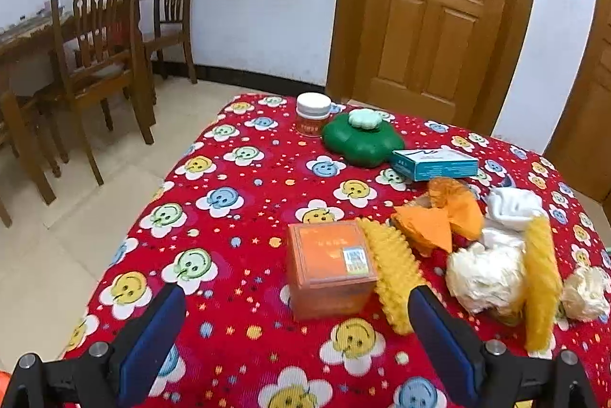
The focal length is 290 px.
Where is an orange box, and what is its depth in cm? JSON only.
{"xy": [330, 263], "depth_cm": 15.2}
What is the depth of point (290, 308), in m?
0.18
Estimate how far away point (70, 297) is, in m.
0.70
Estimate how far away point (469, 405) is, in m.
0.05
